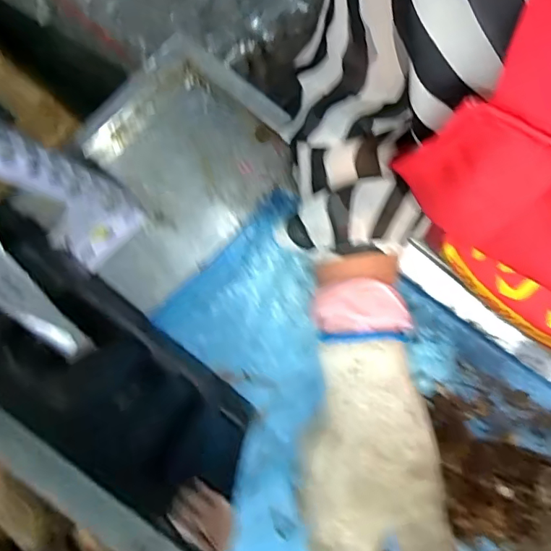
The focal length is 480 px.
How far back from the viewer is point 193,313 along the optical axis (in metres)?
0.467

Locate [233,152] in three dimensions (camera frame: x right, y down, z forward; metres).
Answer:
(-0.040, -0.124, 0.475)

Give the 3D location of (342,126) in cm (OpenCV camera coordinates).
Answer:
(4.2, -9.2, 28.2)

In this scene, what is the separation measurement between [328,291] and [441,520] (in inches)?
4.98

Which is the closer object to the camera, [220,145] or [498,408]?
[498,408]

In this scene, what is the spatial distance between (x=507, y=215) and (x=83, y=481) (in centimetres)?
21.6

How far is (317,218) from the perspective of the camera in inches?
11.69

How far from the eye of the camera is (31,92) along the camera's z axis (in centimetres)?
121.4

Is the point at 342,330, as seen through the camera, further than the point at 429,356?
No

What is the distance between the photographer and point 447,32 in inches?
6.05

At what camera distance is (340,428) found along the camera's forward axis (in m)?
0.279

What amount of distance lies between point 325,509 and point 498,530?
0.220 meters

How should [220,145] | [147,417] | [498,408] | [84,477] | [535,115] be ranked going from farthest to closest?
[220,145], [498,408], [147,417], [84,477], [535,115]

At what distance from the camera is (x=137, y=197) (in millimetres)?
477

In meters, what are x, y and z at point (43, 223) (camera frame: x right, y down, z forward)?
(-0.208, -0.055, 0.485)

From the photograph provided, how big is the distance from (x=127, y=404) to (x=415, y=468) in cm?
18.6

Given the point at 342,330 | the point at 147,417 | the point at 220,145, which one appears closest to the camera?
the point at 342,330

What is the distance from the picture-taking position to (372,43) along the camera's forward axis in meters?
0.216

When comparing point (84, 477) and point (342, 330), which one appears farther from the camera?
point (342, 330)

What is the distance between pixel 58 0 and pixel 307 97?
0.828m

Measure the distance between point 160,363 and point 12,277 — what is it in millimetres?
122

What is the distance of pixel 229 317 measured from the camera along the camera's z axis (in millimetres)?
464

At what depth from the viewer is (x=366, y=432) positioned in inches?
10.66
